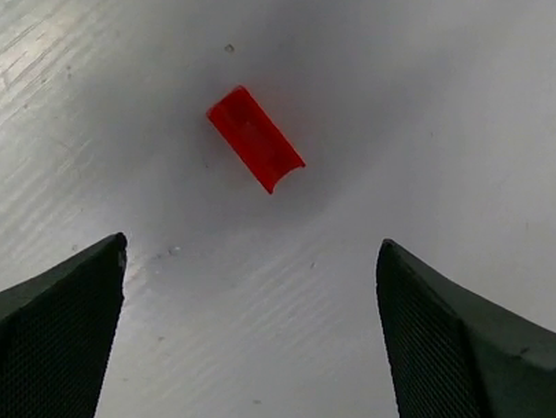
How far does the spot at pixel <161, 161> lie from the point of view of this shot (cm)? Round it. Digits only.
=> 19
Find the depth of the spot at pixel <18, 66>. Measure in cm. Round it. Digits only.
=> 17
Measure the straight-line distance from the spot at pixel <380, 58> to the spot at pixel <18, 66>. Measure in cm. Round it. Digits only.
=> 12
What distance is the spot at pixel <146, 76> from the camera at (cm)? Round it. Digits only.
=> 17
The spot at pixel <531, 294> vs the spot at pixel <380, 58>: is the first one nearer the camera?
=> no
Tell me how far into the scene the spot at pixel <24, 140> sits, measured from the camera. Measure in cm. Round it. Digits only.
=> 17
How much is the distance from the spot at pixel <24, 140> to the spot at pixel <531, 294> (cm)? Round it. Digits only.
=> 21
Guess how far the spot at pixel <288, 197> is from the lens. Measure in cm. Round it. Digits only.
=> 20
